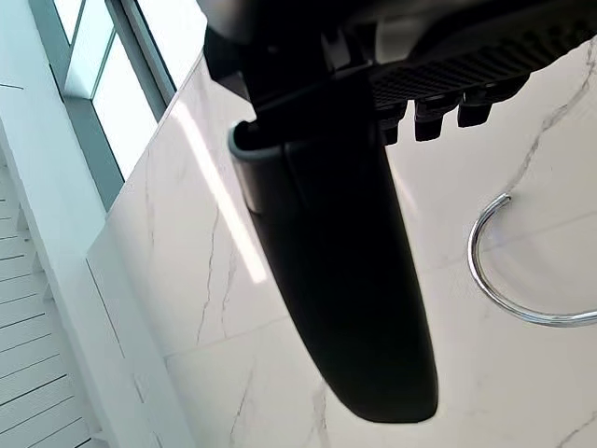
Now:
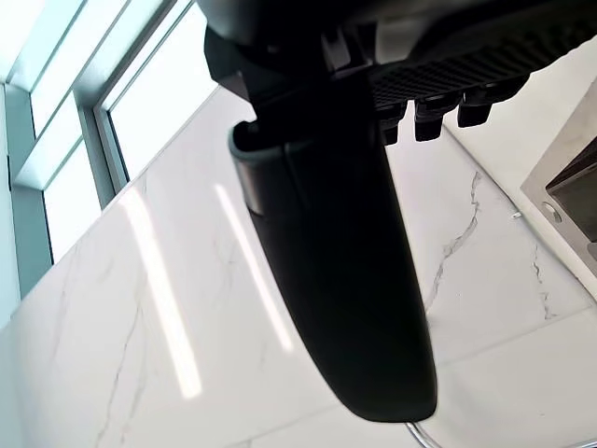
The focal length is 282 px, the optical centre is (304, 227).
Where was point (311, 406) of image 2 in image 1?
hidden
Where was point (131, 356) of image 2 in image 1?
[219, 243]
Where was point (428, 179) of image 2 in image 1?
hidden
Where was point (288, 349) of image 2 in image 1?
hidden
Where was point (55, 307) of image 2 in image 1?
[145, 207]
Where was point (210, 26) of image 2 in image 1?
on the gripper
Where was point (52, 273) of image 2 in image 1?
[135, 178]
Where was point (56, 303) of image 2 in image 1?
[145, 204]
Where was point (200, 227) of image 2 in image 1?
hidden
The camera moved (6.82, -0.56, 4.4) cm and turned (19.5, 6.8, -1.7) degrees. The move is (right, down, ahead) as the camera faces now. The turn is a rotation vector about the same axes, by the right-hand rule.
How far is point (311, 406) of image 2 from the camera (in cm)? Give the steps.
In image 1: hidden, so can't triangulate
Depth by eye ≈ 50.3 cm
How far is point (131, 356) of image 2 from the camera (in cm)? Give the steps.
In image 1: (219, 243)
Lens distortion: small
Corrected for the turn = (219, 243) rotated by (-19.5, -6.8, 1.7) degrees = (170, 345)
Parallax in x = 170 − 131 = 39 px
Pixels from centre = 170 − 304 = -134 px
Depth = (focal length × move right − pixels from centre × move ahead) / parallax = (282 × 6.82 − (-134) × 4.4) / 39 = (1923.24 − (-589.6)) / 39 = 2512.84 / 39 = 64.4 cm
